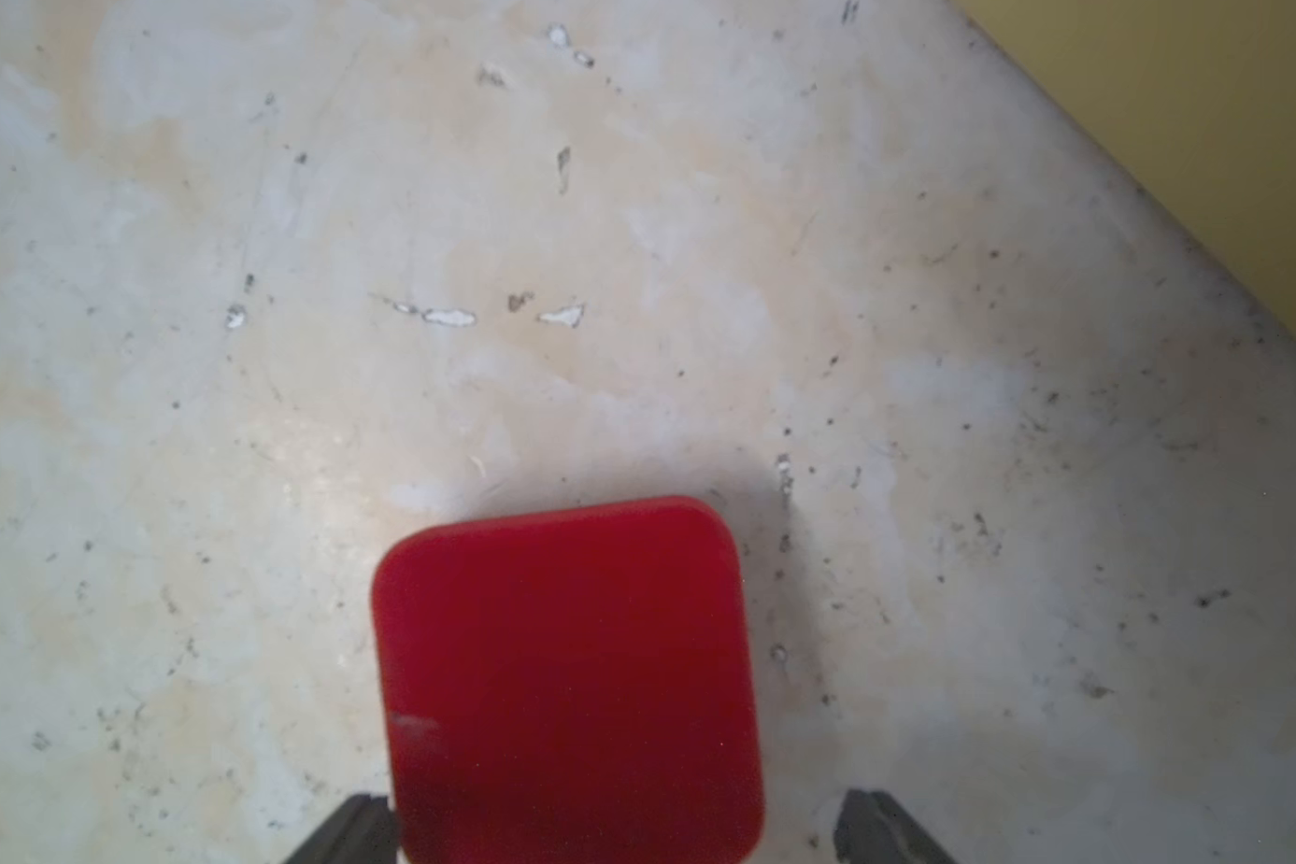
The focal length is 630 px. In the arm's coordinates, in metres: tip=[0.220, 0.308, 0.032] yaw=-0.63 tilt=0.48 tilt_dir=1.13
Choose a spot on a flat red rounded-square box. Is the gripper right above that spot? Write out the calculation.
Flat red rounded-square box: pixel (567, 694)
Going straight down, the gripper lands at: (623, 800)
Offset right in the picture ≈ -0.007 m
Offset up in the picture ≈ 0.017 m
Picture right, in the arm's axes = (cos(yaw), sin(yaw)) = (cos(-0.63), sin(-0.63)) = (0.808, -0.589)
Picture up, in the arm's axes = (-sin(yaw), cos(yaw)) = (0.589, 0.808)
Move = offset right × picture right + offset up × picture up = -0.007 × (0.808, -0.589) + 0.017 × (0.589, 0.808) = (0.004, 0.018) m
Target = tip + move = (0.220, 0.308) + (0.004, 0.018) = (0.224, 0.326) m
Length of the move = √(0.004² + 0.018²) = 0.018 m
Lined up (within 0.02 m)? 0.018 < 0.02, so yes
